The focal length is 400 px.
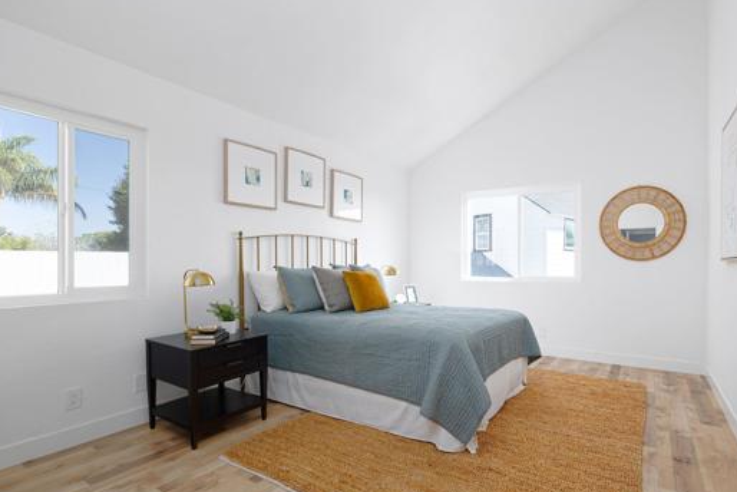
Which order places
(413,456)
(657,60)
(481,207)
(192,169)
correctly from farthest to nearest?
(481,207) > (657,60) > (192,169) > (413,456)

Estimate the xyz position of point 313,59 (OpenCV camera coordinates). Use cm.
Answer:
(-42, -145, 326)

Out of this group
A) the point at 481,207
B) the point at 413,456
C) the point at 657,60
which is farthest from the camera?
the point at 481,207

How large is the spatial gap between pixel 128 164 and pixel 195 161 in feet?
1.45

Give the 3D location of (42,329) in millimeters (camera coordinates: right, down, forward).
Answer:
(-1812, 474, 2376)

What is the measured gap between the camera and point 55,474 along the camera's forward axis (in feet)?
6.95

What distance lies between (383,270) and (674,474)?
3.44m

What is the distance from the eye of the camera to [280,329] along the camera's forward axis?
3.01 meters

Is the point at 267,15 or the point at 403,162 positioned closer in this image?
the point at 267,15

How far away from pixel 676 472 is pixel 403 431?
57.1 inches

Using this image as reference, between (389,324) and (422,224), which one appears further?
(422,224)

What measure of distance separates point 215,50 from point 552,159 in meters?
3.50

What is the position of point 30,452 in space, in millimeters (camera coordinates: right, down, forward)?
(-1826, 1131, 2280)

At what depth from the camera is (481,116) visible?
16.2 feet

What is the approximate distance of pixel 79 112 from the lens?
2.62m

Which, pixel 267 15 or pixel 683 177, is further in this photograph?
pixel 683 177

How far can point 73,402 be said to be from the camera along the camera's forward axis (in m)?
2.45

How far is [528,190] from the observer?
15.1ft

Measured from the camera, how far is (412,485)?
184 centimetres

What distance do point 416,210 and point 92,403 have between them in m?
4.10

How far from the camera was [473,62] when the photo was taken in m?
3.94

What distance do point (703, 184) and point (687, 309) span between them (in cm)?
120

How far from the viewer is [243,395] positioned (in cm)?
287
